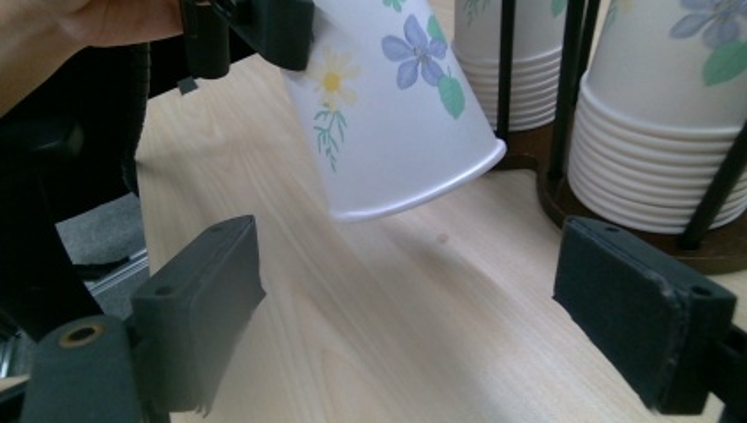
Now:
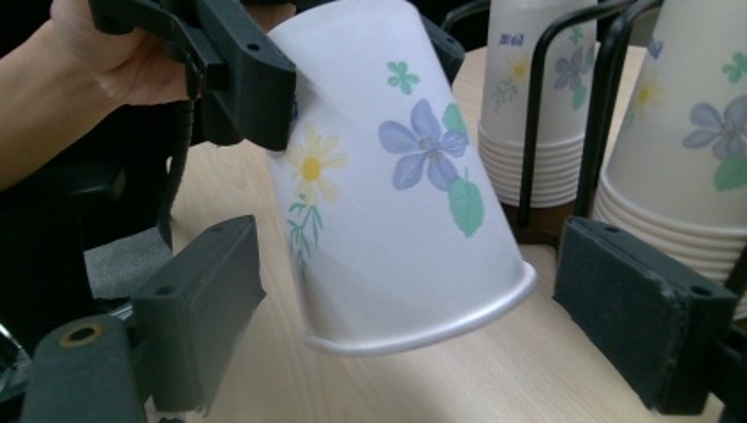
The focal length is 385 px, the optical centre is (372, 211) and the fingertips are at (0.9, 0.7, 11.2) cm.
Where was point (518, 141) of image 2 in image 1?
[493, 58]
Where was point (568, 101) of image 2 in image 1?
[545, 7]
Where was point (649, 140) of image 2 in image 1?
[633, 34]
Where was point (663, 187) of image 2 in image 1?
[646, 89]
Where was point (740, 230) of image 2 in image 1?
[729, 128]
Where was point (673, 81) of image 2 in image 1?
out of view
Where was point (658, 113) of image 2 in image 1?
[643, 2]
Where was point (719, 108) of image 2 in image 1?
out of view
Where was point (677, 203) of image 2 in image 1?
[661, 105]
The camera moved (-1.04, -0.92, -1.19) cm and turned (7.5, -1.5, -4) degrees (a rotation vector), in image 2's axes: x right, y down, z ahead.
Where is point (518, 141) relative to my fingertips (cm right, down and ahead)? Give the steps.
Match in image 1: (493, 58)
Lens distortion: small
Without the rotation = (493, 58) rotated by (-7.5, 1.5, 4) degrees = (507, 121)
Parallax in y = 121 - 141 = -20 px
Pixels from centre = 121 - 211 = -90 px
Depth = (focal length × move down - pixels from centre × move ahead) / parallax = (385 × (-0.92) - (-90) × (-1.19)) / (-20) = (-354.2 - 107.1) / (-20) = -461.3 / (-20) = 23.1 cm
Right of the camera = (x - centre x) × depth / focal length = (518 - 372) × 23.1 / 385 = 8.8 cm
Down from the camera = (y - centre y) × depth / focal length = (141 - 211) × 23.1 / 385 = -4.2 cm
Offset = (right, down, depth) - fingertips = (8.8, -4.2, 23.1) - (0.9, 0.7, 11.2) = (7.9, -4.9, 11.9) cm
Is that point where the fingertips would close? no
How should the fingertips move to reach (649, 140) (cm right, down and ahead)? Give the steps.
Match in image 1: (633, 34)
Lens distortion: small
Without the rotation = (633, 34) rotated by (-7.5, 1.5, 4) degrees = (645, 107)
Parallax in y = 107 - 140 = -33 px
Pixels from centre = 107 - 211 = -104 px
Depth = (focal length × move down - pixels from centre × move ahead) / parallax = (385 × (-0.92) - (-104) × (-1.19)) / (-33) = (-354.2 - 123.76) / (-33) = -477.96 / (-33) = 14.5 cm
Right of the camera = (x - centre x) × depth / focal length = (649 - 372) × 14.5 / 385 = 10.4 cm
Down from the camera = (y - centre y) × depth / focal length = (140 - 211) × 14.5 / 385 = -2.7 cm
Offset = (right, down, depth) - fingertips = (10.4, -2.7, 14.5) - (0.9, 0.7, 11.2) = (9.5, -3.4, 3.3) cm
Is that point where the fingertips would close? no
